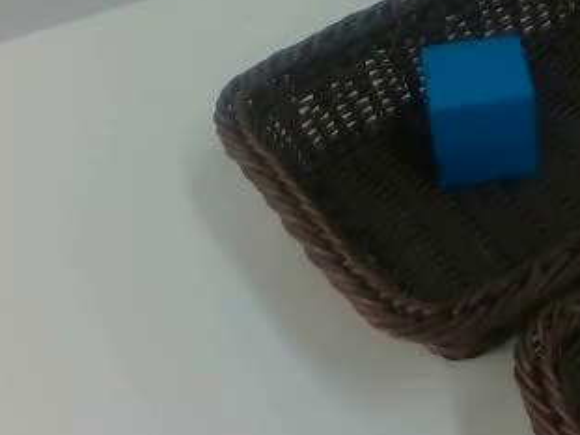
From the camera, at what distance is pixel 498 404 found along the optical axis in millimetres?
493

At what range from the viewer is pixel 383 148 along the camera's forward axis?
0.58m

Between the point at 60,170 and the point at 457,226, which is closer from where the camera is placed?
the point at 457,226

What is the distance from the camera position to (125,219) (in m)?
0.60

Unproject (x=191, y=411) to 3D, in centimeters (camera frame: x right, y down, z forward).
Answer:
(-4.4, 8.7, 51.9)

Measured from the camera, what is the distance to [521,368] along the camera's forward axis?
17.08 inches

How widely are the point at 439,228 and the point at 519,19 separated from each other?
13.7 cm

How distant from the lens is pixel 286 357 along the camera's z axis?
1.735 ft

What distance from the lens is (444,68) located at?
54.0 centimetres

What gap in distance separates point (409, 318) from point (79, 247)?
8.51 inches

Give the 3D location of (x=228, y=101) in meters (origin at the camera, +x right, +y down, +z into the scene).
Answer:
(-0.029, -0.055, 0.547)

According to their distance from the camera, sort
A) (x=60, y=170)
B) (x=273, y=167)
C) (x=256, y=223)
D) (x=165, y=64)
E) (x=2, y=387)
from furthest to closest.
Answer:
1. (x=165, y=64)
2. (x=60, y=170)
3. (x=256, y=223)
4. (x=2, y=387)
5. (x=273, y=167)

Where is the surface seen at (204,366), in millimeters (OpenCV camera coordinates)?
(-40, 69, 534)

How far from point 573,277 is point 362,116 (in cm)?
17.3

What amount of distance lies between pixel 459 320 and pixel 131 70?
0.31 meters

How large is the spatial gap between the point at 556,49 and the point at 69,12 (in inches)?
11.71

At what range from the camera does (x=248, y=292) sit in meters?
0.56

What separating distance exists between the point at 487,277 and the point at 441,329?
0.08 meters

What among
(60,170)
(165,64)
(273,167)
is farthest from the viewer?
(165,64)

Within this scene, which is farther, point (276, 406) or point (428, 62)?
point (428, 62)

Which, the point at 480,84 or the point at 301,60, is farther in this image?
the point at 301,60

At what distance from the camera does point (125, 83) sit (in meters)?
0.68

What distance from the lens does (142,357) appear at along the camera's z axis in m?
0.54
